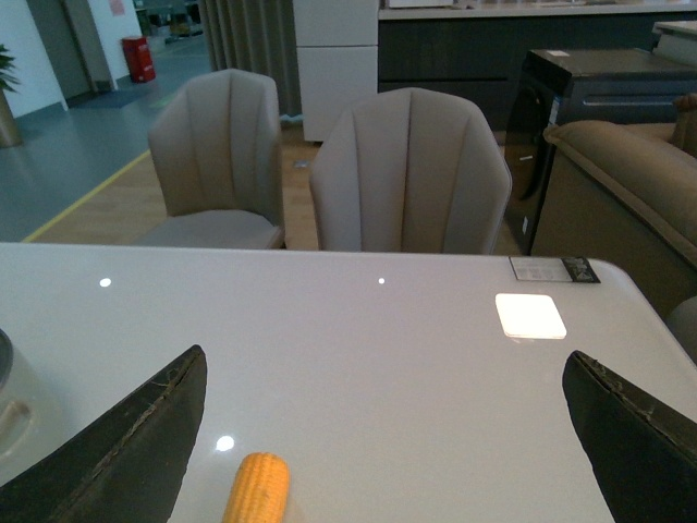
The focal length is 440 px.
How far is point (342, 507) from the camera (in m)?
0.41
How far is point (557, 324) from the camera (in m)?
0.66
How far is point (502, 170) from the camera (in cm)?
98.8
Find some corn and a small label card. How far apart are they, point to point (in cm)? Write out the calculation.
Corn: pixel (259, 487), depth ≈ 37.8 cm
Small label card: pixel (530, 269), depth ≈ 78.3 cm
Difference across the image ≈ 44.9 cm
Depth difference = 78.3 − 37.8 = 40.5 cm
Distance = √(difference across the image² + depth difference²) = √(44.9² + 40.5²) = 60.5 cm
